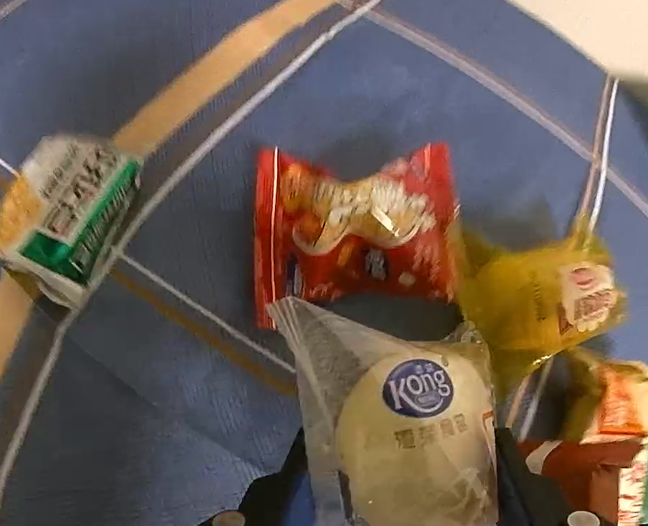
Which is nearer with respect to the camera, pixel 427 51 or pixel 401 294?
pixel 401 294

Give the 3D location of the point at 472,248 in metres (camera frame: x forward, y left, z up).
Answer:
(0.171, -0.059, 0.007)

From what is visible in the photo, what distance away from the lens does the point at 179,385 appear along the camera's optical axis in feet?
0.53

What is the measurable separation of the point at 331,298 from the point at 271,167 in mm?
62

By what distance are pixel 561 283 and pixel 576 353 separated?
0.04 meters

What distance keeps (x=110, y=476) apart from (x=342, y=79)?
0.23m

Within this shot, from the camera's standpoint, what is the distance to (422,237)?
0.16 m

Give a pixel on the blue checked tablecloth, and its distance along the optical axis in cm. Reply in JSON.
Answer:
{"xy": [130, 378], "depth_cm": 15.8}

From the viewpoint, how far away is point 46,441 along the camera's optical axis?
0.14 metres

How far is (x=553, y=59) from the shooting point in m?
0.31

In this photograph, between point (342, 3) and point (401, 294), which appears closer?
point (401, 294)

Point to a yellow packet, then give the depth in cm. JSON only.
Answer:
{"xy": [545, 293], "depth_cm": 15.6}

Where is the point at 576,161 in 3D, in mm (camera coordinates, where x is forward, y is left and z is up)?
(260, -167, 75)

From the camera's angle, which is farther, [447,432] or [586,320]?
[586,320]

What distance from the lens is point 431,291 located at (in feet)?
0.55

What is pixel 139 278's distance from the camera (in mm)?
174

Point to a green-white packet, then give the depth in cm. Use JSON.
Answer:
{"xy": [66, 214], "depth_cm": 15.3}

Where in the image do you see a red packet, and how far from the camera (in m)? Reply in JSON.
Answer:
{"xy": [359, 230], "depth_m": 0.162}

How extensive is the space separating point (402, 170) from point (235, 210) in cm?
7.5

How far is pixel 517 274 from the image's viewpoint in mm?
163

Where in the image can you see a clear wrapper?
(414, 444)

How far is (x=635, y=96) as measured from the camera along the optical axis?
1.102 feet
